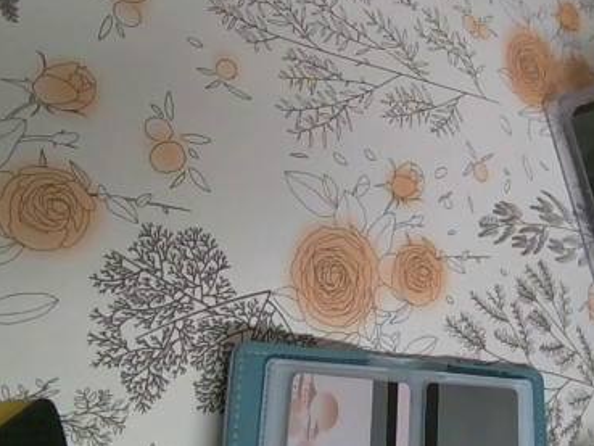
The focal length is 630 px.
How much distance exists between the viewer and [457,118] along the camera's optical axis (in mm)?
292

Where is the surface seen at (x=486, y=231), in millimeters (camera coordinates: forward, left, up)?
(289, -89, -4)

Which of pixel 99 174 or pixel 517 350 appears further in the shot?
pixel 517 350

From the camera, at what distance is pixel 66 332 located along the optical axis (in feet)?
0.634

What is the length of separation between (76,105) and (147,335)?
0.254ft

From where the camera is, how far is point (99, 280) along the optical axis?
200 mm

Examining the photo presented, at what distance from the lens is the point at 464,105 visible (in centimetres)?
29.5

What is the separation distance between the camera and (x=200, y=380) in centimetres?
21.1

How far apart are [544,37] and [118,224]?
25.8 cm

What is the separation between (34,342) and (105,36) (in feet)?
0.333

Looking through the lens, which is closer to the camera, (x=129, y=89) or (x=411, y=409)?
(x=129, y=89)

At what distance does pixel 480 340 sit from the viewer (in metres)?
0.276

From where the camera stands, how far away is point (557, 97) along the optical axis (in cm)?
33.4

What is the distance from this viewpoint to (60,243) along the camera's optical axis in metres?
0.196

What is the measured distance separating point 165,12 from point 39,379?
0.426ft

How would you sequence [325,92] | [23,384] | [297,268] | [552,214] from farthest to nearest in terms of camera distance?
[552,214] > [325,92] > [297,268] > [23,384]

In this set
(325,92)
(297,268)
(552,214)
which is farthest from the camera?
(552,214)

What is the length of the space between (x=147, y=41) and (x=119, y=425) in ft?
0.419

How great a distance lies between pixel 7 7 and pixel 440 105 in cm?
18.1

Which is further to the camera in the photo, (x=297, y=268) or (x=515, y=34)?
(x=515, y=34)

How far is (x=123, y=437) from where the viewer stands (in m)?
0.196

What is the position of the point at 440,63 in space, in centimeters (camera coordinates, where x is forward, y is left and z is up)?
(29.2, -6.8, 7.6)

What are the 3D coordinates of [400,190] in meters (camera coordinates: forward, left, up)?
(0.267, -0.044, 0.014)
